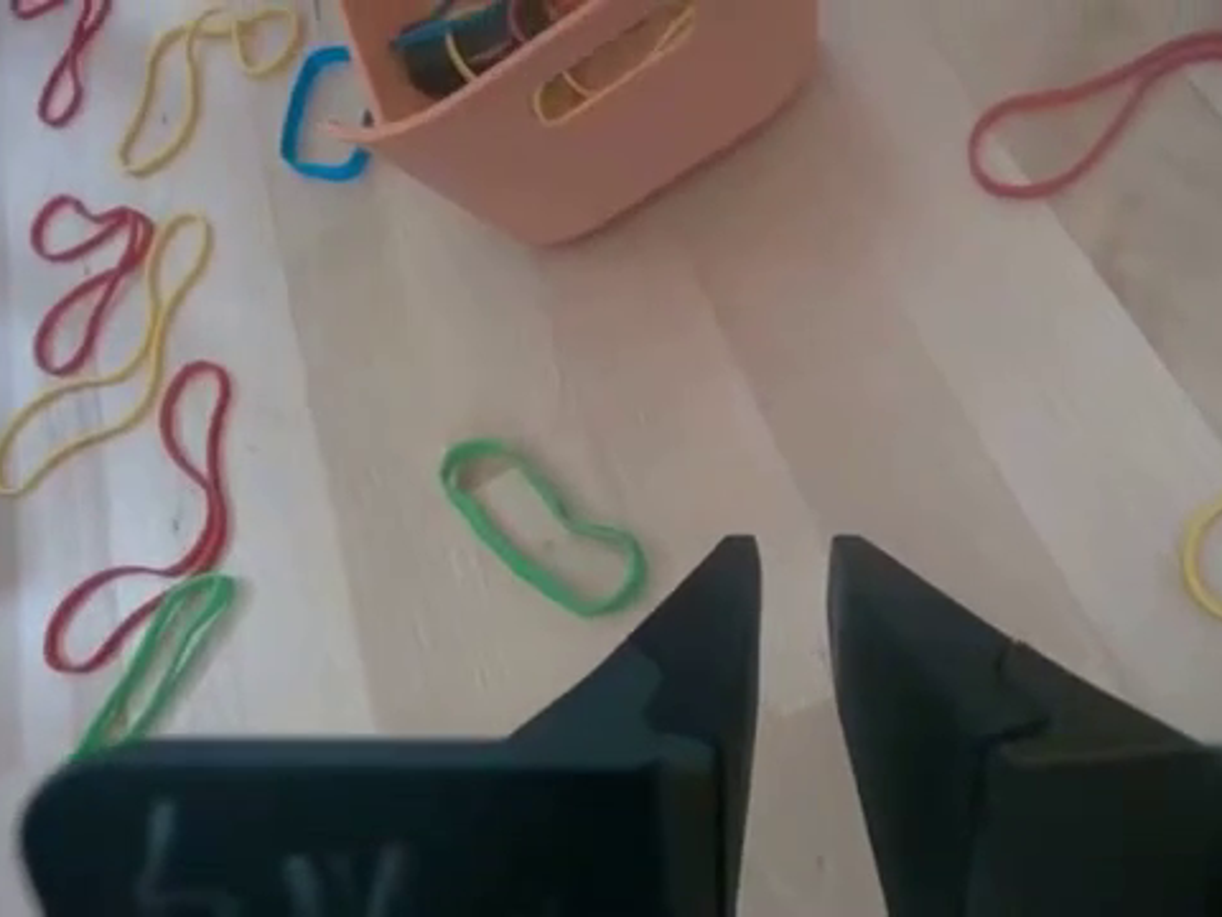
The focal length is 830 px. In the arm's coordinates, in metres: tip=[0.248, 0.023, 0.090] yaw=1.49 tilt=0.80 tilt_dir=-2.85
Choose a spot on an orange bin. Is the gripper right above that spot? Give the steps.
Orange bin: pixel (548, 177)
Spot straight below the gripper: (906, 681)
Offset right in the image ≈ -0.081 m
Offset up in the image ≈ 0.133 m
Image right, in the arm's axes = (cos(yaw), sin(yaw)) = (cos(1.49), sin(1.49)) = (0.081, 0.997)
Image up, in the arm's axes = (-sin(yaw), cos(yaw)) = (-0.997, 0.081)
Move = offset right × image right + offset up × image up = -0.081 × (0.081, 0.997) + 0.133 × (-0.997, 0.081) = (-0.139, -0.070) m
Goal = tip + move = (0.248, 0.023) + (-0.139, -0.070) = (0.109, -0.047) m
Distance to move = √((-0.139)² + (-0.070)²) = 0.156 m
Lined up (within 0.02 m)? 0.156 ≥ 0.02, so no
